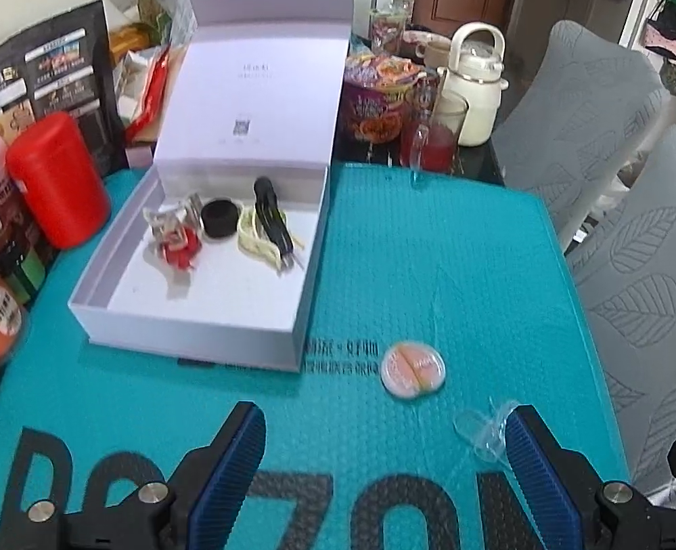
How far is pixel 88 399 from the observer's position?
327mm

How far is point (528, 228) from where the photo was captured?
0.470 meters

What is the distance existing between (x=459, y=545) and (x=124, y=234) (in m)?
0.443

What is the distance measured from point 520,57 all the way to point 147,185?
3516mm

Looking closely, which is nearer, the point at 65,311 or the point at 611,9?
the point at 65,311

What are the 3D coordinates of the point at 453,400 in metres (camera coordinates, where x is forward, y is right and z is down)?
(0.335, 0.098, 0.108)

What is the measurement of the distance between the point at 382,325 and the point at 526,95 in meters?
0.807

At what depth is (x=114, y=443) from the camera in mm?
302

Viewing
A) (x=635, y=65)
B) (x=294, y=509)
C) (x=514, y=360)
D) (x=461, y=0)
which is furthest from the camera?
(x=461, y=0)

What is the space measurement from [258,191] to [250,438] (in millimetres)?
393

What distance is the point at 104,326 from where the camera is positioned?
1.122 ft

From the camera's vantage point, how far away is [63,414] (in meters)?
0.315

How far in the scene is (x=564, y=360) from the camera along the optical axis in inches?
14.03

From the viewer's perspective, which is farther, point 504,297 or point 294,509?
point 504,297

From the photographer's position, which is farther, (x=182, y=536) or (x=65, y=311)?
(x=65, y=311)

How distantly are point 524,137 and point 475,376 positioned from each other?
0.706 meters

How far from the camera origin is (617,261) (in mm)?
467

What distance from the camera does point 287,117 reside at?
46.6cm

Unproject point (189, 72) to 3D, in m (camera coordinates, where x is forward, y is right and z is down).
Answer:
(0.484, -0.203, -0.270)

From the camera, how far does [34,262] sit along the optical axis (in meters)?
0.405

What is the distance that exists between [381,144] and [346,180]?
13.5cm

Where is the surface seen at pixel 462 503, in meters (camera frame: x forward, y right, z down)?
(0.276, 0.093, 0.177)

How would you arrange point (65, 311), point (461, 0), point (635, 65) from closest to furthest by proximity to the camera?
point (65, 311), point (635, 65), point (461, 0)
